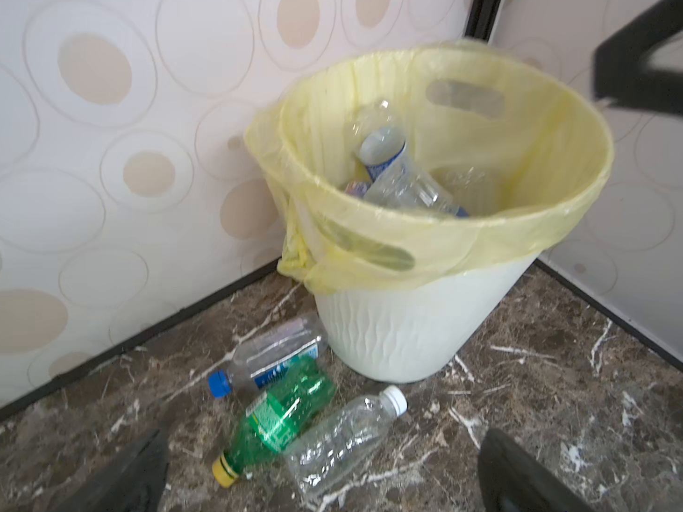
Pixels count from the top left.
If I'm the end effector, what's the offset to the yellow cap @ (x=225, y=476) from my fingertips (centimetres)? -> left: 10.6 cm, down: 26.4 cm, forward: 15.5 cm
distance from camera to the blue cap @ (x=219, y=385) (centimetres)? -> 39.8 cm
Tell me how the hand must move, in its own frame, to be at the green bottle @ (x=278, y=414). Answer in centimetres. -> left: 4.8 cm, down: 20.9 cm, forward: 18.7 cm
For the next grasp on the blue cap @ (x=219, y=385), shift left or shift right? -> left
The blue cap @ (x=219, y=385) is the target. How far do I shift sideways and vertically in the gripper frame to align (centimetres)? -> left: 12.8 cm, down: 21.6 cm
